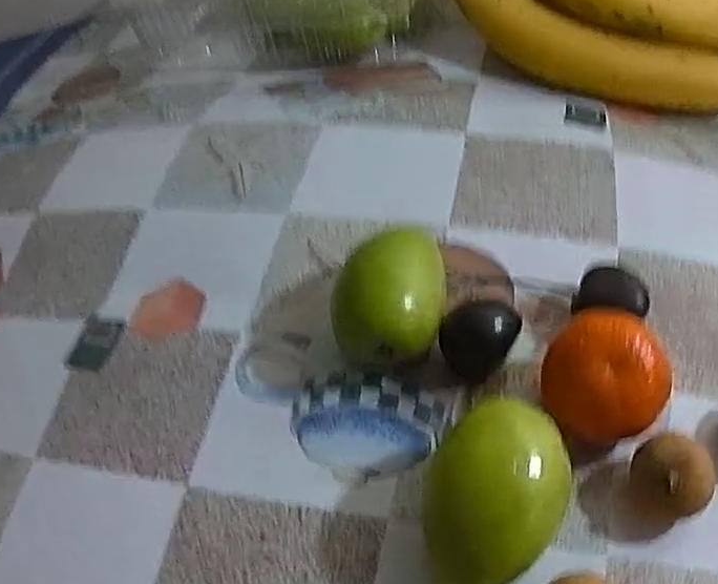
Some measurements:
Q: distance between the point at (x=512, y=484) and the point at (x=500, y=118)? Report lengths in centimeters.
20.2 centimeters or so.
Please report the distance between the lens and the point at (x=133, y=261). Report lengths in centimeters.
Depth: 26.8 centimeters.
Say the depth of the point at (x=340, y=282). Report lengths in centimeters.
The point at (x=340, y=282) sits about 20.5 centimeters away.
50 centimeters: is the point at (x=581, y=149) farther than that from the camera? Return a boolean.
False
